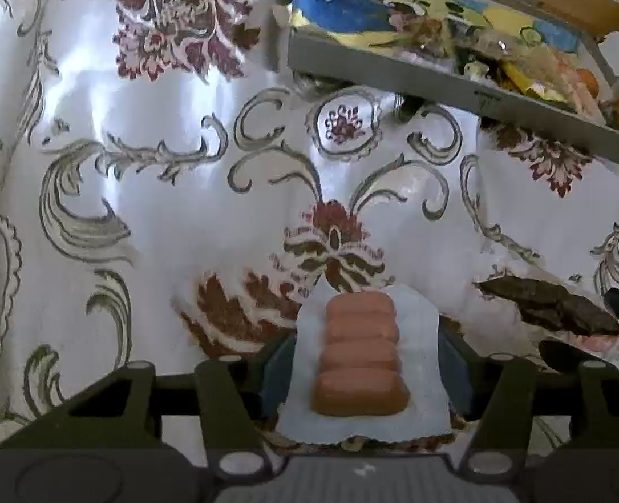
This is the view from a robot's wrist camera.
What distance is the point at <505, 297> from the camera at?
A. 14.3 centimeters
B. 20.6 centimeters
B
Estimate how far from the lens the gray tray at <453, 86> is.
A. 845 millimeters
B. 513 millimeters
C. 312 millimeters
C
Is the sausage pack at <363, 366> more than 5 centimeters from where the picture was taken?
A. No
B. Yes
B
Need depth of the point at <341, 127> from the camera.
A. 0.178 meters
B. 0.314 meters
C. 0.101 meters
B
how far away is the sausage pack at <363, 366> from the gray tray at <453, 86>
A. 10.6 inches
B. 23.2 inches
A
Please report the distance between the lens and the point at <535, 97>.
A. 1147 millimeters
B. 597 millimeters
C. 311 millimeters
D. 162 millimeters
C
